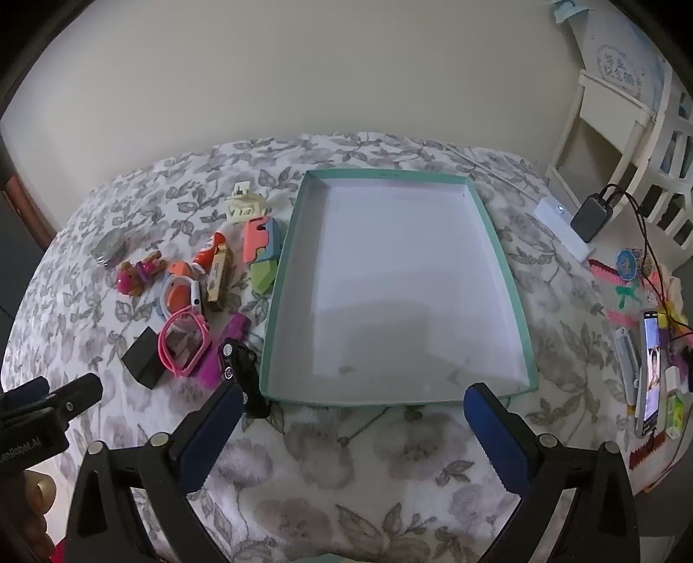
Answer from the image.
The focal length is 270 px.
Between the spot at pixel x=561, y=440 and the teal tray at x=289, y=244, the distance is 352 millimeters.
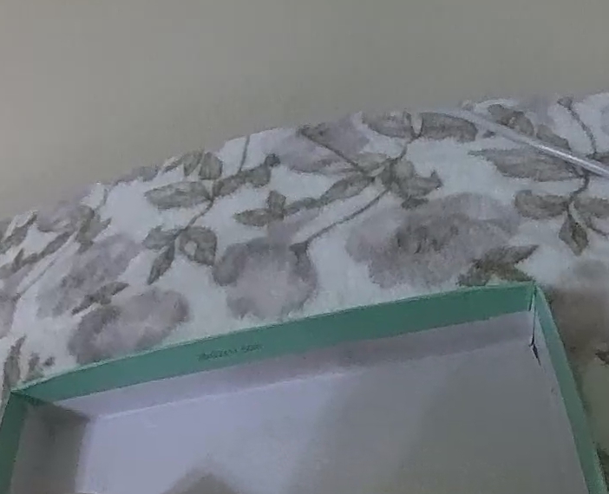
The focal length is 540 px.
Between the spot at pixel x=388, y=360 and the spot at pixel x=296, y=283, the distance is 68 millimeters.
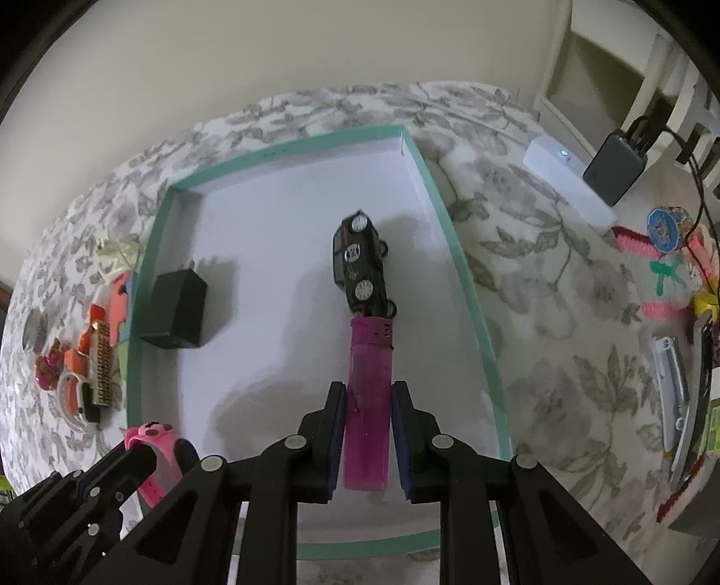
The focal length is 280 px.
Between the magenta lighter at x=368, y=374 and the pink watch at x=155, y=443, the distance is 111 millimeters.
